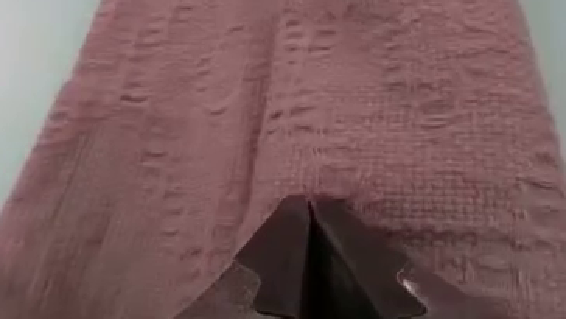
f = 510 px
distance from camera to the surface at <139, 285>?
Approximately 0.12 metres.
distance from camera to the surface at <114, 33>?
Approximately 0.15 metres.
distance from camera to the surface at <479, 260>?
Approximately 0.10 metres.
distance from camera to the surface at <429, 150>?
Approximately 0.11 metres.
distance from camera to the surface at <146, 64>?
Approximately 0.14 metres.
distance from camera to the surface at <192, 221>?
Approximately 0.13 metres.
